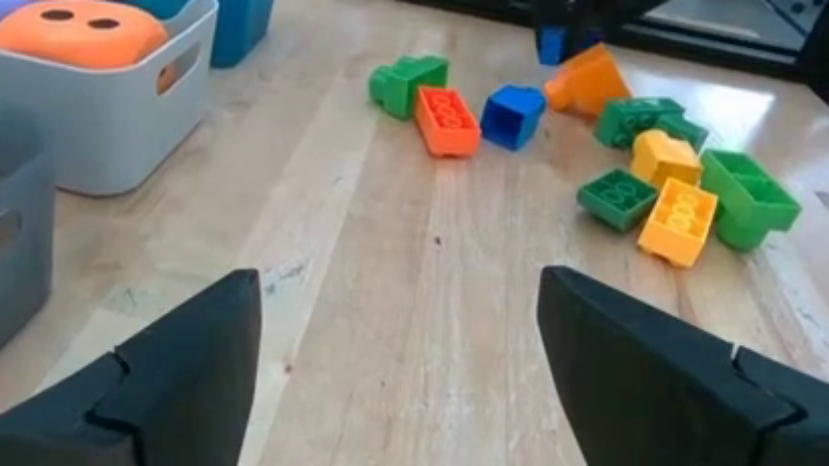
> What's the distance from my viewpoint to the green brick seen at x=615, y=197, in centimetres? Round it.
41 cm.
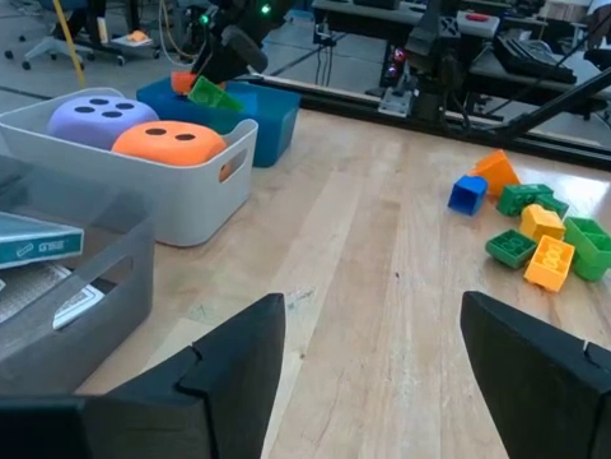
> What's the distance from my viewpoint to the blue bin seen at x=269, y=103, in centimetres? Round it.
57 cm.
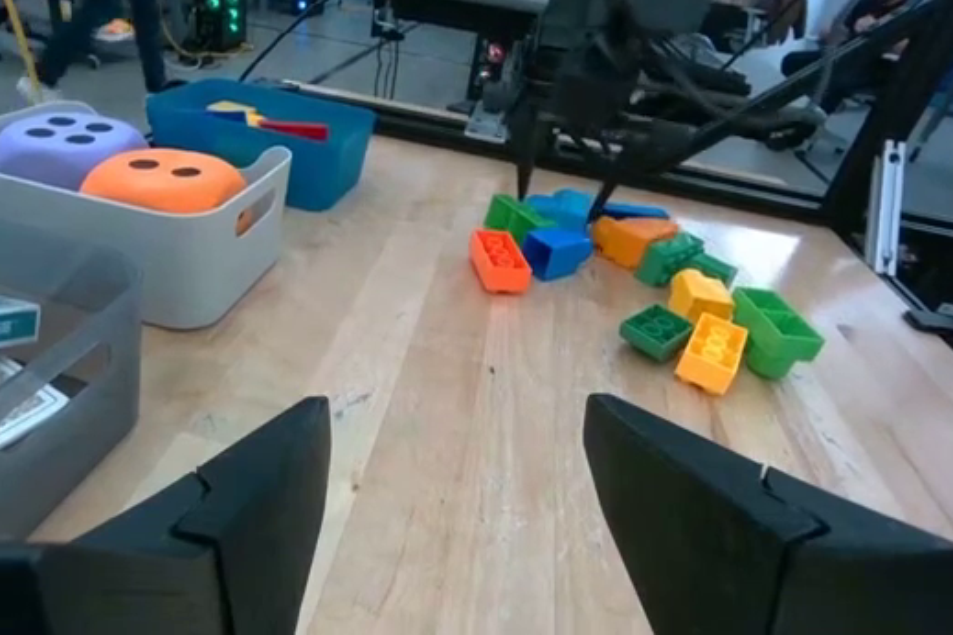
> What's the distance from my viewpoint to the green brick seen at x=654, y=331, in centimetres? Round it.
41 cm.
